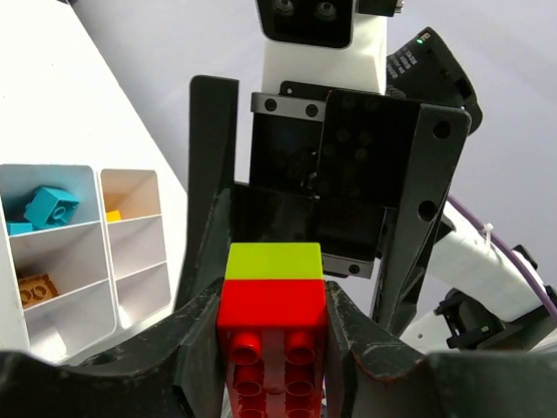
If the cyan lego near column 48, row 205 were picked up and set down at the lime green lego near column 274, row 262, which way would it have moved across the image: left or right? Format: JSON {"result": "right"}
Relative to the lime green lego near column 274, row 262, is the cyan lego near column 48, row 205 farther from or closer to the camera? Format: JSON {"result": "farther"}
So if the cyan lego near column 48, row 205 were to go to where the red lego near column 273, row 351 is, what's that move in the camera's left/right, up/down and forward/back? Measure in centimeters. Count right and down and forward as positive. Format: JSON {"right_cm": 20.3, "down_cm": 6.4, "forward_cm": -22.0}
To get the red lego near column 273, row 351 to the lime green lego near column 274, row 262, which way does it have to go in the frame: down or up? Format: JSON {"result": "up"}
